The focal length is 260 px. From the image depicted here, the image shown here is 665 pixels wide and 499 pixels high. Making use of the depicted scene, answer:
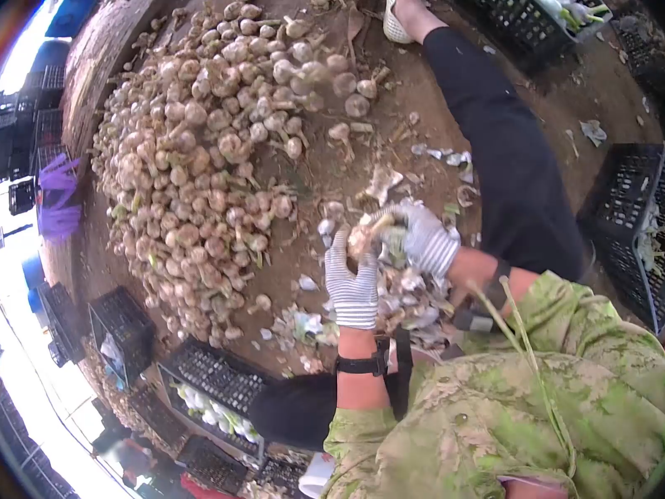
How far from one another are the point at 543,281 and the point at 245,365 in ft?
2.92

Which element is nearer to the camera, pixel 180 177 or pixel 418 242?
pixel 418 242

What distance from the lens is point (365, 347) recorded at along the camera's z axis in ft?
1.06

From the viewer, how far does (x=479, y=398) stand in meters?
0.17

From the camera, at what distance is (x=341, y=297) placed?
34.2cm

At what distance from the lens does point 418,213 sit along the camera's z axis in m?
0.32

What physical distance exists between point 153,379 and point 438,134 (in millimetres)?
1826

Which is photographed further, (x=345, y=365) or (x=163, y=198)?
(x=163, y=198)

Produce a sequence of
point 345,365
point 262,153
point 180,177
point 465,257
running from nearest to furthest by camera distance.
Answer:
1. point 465,257
2. point 345,365
3. point 180,177
4. point 262,153

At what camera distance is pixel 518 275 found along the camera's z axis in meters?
0.25

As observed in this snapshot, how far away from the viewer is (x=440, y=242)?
295 millimetres

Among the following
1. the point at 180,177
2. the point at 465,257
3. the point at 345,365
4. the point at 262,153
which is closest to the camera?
the point at 465,257

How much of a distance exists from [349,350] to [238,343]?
2.017ft

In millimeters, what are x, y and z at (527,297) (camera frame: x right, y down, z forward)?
(229, 56, 233)

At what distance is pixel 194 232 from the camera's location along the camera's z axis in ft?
1.86

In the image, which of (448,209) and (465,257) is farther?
(448,209)

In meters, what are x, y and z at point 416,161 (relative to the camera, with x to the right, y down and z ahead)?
(0.178, -0.190, 0.505)

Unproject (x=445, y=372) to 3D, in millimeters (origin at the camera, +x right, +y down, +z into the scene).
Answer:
(138, 151, 266)

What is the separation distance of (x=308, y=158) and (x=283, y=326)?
0.48 meters

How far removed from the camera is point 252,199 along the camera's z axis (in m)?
0.61

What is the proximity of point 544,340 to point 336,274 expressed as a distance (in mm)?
297

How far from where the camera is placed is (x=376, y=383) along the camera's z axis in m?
0.32

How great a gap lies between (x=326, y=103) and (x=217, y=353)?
87.0 cm
